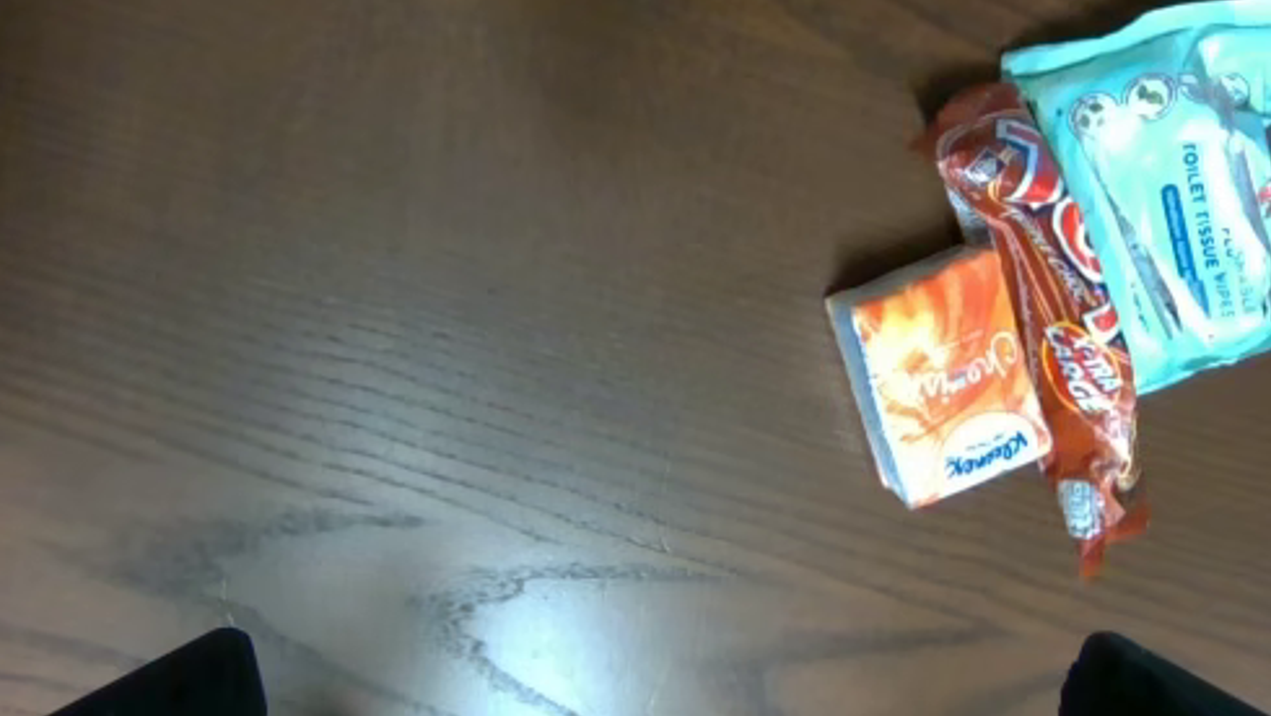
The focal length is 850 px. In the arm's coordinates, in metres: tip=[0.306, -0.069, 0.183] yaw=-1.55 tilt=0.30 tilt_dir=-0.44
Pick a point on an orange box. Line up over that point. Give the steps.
Orange box: pixel (927, 325)
Spot straight below the gripper: (581, 372)
Error right in the picture: about 0.105 m
Error up in the picture: about 0.019 m
Picture right, in the arm's axes = (cos(yaw), sin(yaw)) = (cos(-1.55), sin(-1.55)) = (0.021, -1.000)
Picture up, in the arm's axes = (-sin(yaw), cos(yaw)) = (1.000, 0.021)
Move = error right * picture right + error up * picture up = 0.105 * (0.021, -1.000) + 0.019 * (1.000, 0.021) = (0.021, -0.105) m
New position = tip + move = (0.306, -0.069) + (0.021, -0.105) = (0.327, -0.174) m
Length of the move = sqrt(0.021^2 + (-0.105)^2) = 0.107 m
Lined up before the move (within 0.02 m)? 0.107 >= 0.02, so no
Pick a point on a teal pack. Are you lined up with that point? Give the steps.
Teal pack: pixel (1152, 97)
Spot straight below the gripper: (581, 372)
Error right in the picture: about 0.171 m
Error up in the picture: about 0.088 m
Picture right, in the arm's axes = (cos(yaw), sin(yaw)) = (cos(-1.55), sin(-1.55)) = (0.021, -1.000)
Picture up, in the arm's axes = (-sin(yaw), cos(yaw)) = (1.000, 0.021)
Move = error right * picture right + error up * picture up = 0.171 * (0.021, -1.000) + 0.088 * (1.000, 0.021) = (0.092, -0.169) m
New position = tip + move = (0.306, -0.069) + (0.092, -0.169) = (0.398, -0.238) m
Length of the move = sqrt(0.092^2 + (-0.169)^2) = 0.192 m
Lined up (within 0.02 m)? 0.192 >= 0.02, so no
